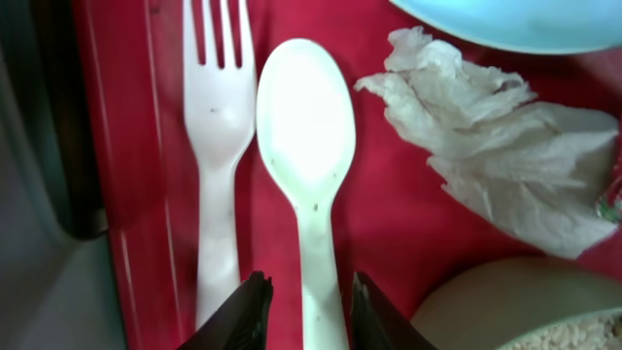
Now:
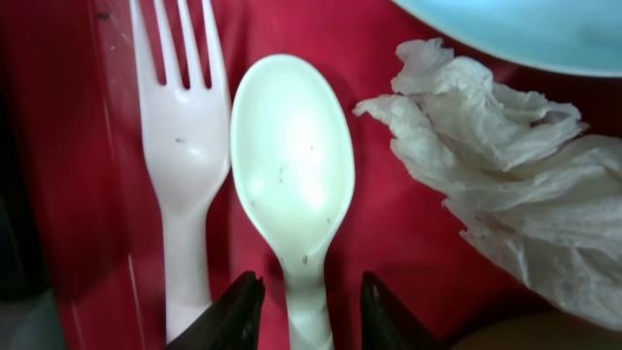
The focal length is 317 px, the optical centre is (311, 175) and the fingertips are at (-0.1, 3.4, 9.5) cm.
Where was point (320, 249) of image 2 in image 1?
[328, 199]
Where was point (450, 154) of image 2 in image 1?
[430, 117]
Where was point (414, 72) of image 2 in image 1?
[401, 53]
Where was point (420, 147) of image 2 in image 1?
[407, 112]
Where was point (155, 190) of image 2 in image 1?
[193, 150]
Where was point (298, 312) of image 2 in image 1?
[309, 254]
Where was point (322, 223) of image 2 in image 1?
[329, 177]
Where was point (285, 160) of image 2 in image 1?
[300, 126]
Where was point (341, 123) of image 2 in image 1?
[346, 94]
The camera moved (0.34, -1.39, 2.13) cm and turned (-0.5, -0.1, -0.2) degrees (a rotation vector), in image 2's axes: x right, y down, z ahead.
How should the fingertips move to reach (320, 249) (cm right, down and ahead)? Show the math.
Same point in image 1: (328, 199)
Lens distortion: small
Without the rotation = (328, 199) rotated by (0.5, 0.1, 0.2) degrees = (328, 196)
Shift in y = 196 − 249 = -53 px
Pixels from centre = 196 − 175 = 21 px
Depth = (focal length × move down − pixels from centre × move ahead) / shift = (317 × (-1.39) − 21 × 2.13) / (-53) = (-440.63 − 44.73) / (-53) = -485.36 / (-53) = 9.2 cm
Right of the camera = (x − centre x) × depth / focal length = (320 − 311) × 9.2 / 317 = 0.3 cm
Down from the camera = (y − centre y) × depth / focal length = (249 − 175) × 9.2 / 317 = 2.1 cm
From the fingertips = (right, down, depth) − fingertips = (0.3, 2.1, 9.2) − (-0.1, 3.4, 9.5) = (0.4, -1.3, -0.3) cm
Between the fingers? maybe
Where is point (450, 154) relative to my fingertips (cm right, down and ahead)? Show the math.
Same point in image 1: (430, 117)
Lens distortion: small
Without the rotation = (430, 117) rotated by (0.5, 0.1, 0.2) degrees = (431, 115)
Shift in y = 115 − 154 = -39 px
Pixels from centre = 115 − 175 = -60 px
Depth = (focal length × move down − pixels from centre × move ahead) / shift = (317 × (-1.39) − (-60) × 2.13) / (-39) = (-440.63 − (-127.8)) / (-39) = -312.83 / (-39) = 8.0 cm
Right of the camera = (x − centre x) × depth / focal length = (450 − 311) × 8.0 / 317 = 3.5 cm
Down from the camera = (y − centre y) × depth / focal length = (154 − 175) × 8.0 / 317 = -0.5 cm
From the fingertips = (right, down, depth) − fingertips = (3.5, -0.5, 8.0) − (-0.1, 3.4, 9.5) = (3.6, -3.9, -1.5) cm
Between the fingers? no
